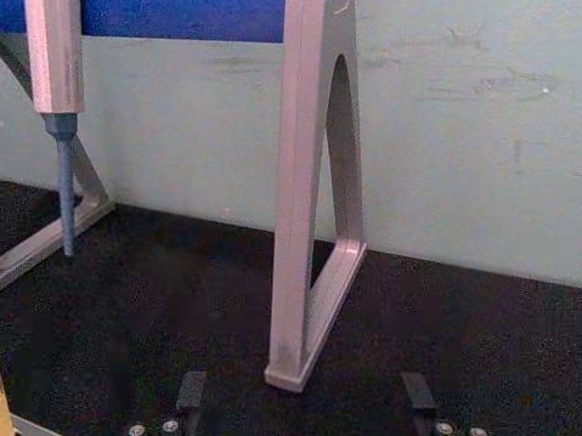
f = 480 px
From the lens, pixel (118, 292) is about 397 millimetres away.
From the lens, pixel (453, 255) is about 416 millimetres away.
From the lens, pixel (495, 29) is about 325 millimetres away.
From the lens, pixel (293, 241) is about 273 millimetres away.
From the lens, pixel (554, 106) is about 335 millimetres away.
From the lens, pixel (308, 400) is about 299 millimetres away.
Pixel (430, 97) is at a depth of 361 millimetres.
